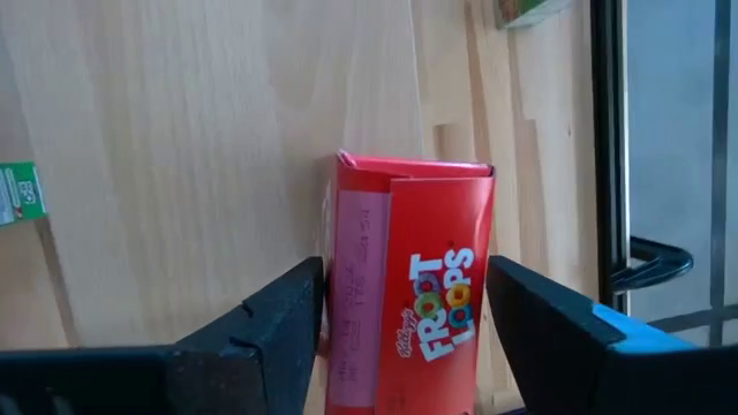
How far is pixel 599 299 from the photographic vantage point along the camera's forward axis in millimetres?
434

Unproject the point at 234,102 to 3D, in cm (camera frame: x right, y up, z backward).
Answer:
(-7.4, 5.6, -19.5)

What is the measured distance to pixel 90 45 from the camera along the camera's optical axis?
0.179m

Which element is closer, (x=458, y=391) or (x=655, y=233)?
(x=458, y=391)

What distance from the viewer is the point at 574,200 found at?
1.348ft

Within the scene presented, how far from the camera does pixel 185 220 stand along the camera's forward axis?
197 mm

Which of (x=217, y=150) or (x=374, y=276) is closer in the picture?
(x=374, y=276)

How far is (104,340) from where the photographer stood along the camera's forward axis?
0.195 m

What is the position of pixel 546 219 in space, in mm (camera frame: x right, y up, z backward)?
(185, -12, -407)

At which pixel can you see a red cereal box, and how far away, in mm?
[409,289], 92 mm

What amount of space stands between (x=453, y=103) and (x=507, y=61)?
7.2 centimetres

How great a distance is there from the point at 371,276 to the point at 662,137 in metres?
1.777

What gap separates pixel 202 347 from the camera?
0.057 meters

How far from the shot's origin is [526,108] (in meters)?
0.387

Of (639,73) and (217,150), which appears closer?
(217,150)

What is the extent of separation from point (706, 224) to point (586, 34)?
164.0 cm

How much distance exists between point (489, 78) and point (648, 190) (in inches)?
56.99

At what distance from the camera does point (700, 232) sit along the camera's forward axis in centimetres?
153.4
